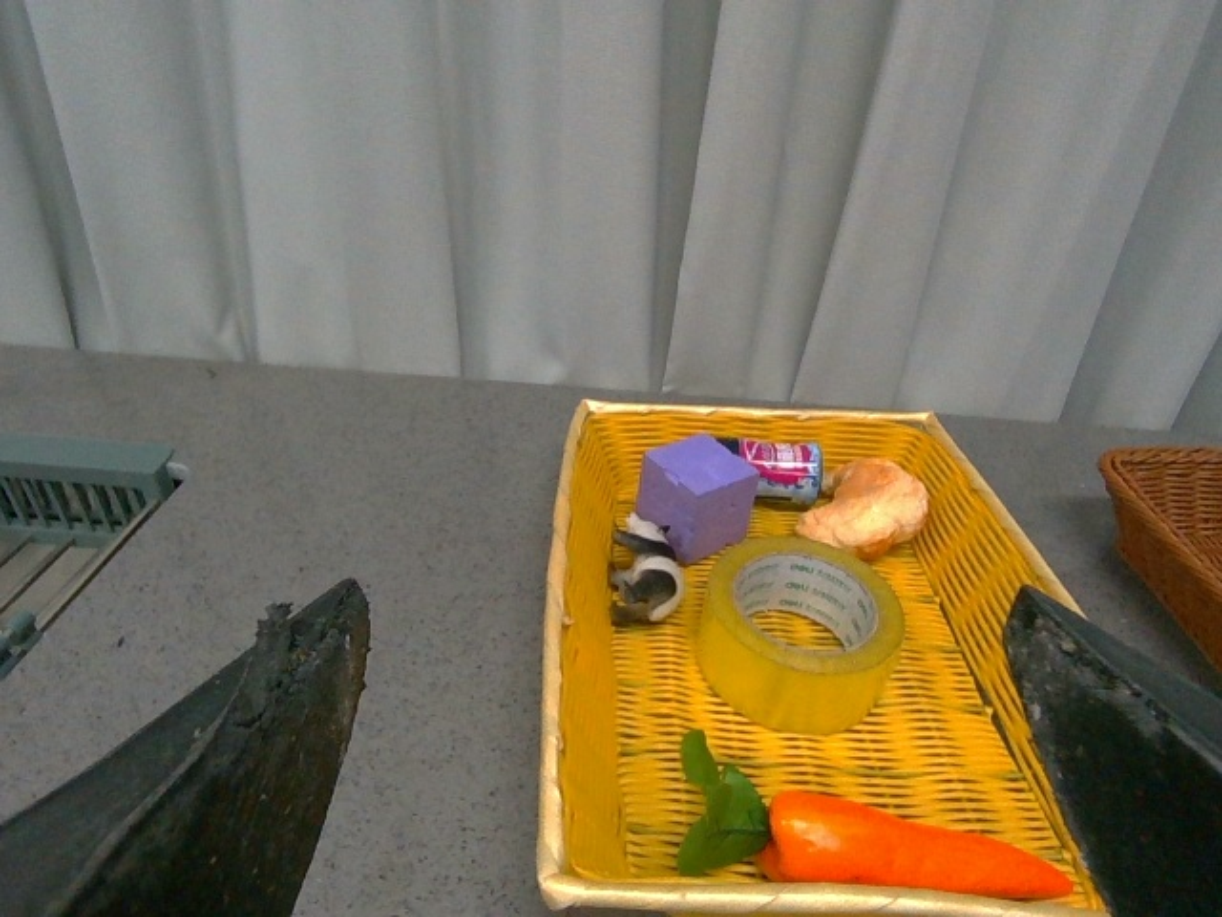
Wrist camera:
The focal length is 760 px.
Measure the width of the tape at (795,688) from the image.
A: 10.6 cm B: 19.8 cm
A
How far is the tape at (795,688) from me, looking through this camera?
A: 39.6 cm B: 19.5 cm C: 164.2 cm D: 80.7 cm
A
